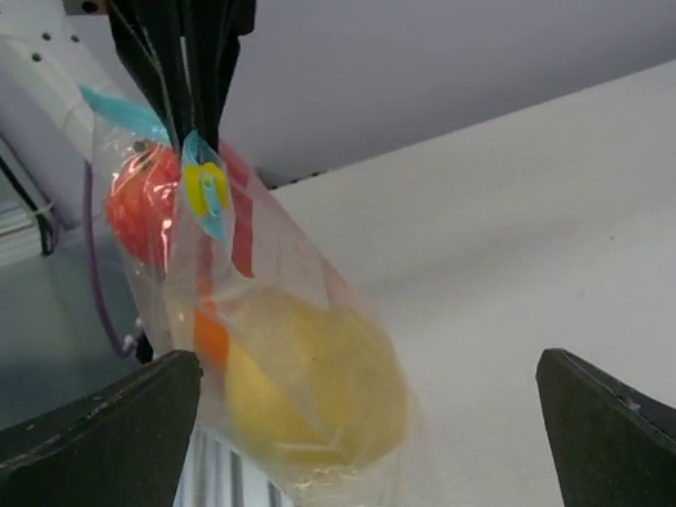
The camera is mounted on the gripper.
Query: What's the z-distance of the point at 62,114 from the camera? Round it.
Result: 50cm
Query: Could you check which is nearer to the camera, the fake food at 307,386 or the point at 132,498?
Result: the point at 132,498
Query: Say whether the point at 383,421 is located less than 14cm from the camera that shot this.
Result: no
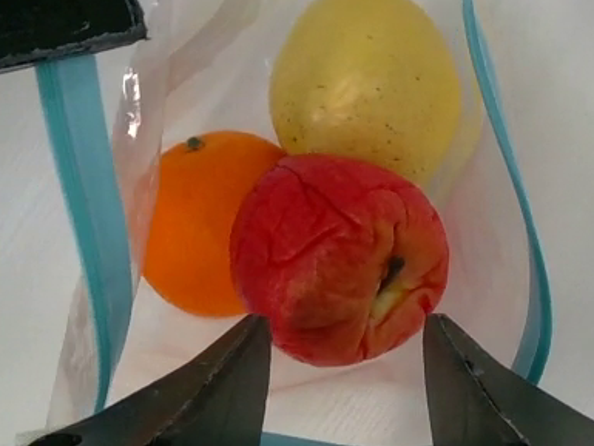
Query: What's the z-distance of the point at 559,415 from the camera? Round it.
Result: 8cm
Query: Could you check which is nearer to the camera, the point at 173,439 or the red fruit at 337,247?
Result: the point at 173,439
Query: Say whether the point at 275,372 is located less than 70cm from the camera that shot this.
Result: yes
